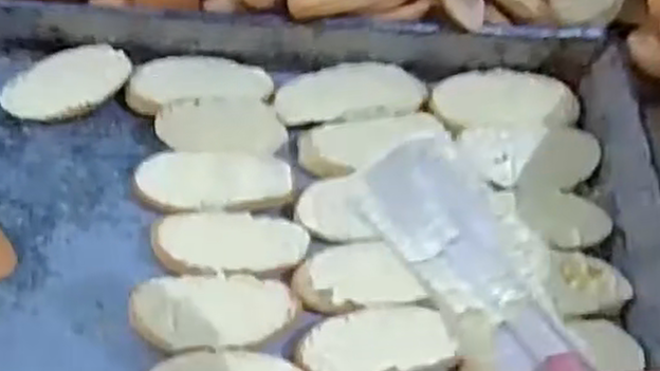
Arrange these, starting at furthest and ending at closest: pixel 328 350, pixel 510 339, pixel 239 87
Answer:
pixel 239 87, pixel 328 350, pixel 510 339

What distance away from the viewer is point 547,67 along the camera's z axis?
1.819 feet

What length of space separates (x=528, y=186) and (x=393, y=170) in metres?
0.262

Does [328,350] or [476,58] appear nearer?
[328,350]

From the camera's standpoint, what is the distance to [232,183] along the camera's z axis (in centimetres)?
47.6

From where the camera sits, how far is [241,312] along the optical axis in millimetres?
432

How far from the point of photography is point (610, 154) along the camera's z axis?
53.0 centimetres

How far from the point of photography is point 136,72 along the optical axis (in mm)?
493

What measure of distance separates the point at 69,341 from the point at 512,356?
0.252 m

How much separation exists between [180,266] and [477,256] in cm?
20.6

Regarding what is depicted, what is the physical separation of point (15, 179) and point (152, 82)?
107 mm

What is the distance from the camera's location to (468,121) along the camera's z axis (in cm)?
53.3

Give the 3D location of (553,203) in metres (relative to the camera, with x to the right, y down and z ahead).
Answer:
(0.129, 0.013, 0.515)

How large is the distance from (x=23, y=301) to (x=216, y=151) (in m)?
0.151

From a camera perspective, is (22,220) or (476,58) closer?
(22,220)

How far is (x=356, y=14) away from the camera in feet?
1.671

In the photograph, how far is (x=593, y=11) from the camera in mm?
536

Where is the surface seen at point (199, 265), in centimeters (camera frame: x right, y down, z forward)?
(-7.5, 4.6, 44.1)

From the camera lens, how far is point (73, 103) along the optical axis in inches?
18.76

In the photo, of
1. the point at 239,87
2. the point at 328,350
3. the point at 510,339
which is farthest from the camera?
the point at 239,87

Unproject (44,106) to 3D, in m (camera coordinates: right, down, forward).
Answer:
(-0.179, -0.051, 0.472)

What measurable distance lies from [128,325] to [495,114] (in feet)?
0.884
